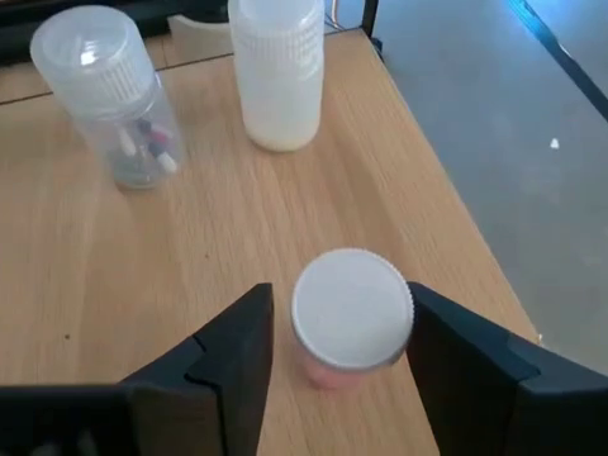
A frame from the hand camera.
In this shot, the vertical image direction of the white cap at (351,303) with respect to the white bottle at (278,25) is down.
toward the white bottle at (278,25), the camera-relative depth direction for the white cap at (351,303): farther
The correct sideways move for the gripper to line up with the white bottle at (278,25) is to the left.
